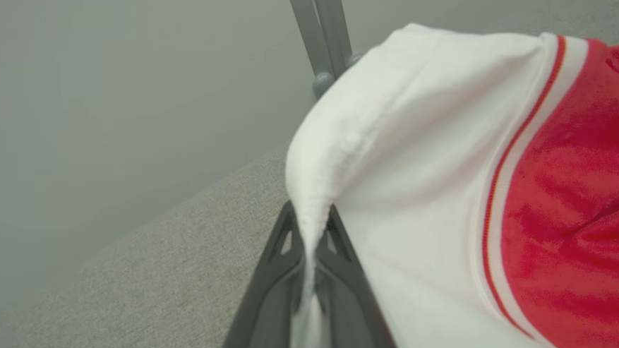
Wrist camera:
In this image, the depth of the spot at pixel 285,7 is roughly 48.7 centimeters.
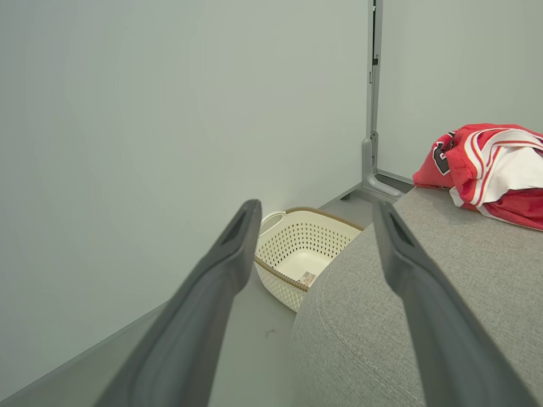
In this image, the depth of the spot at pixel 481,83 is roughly 66.6 centimeters.
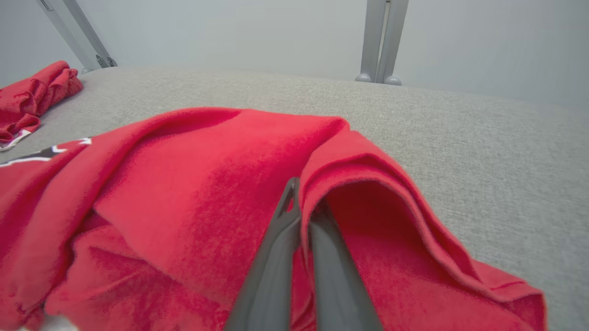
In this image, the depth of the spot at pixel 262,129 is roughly 12.4 centimeters.
